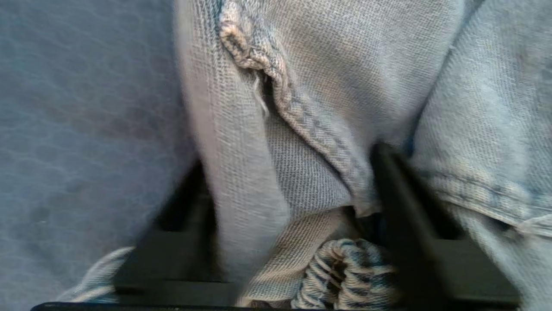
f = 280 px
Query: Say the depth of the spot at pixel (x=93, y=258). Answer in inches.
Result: 5.3 in
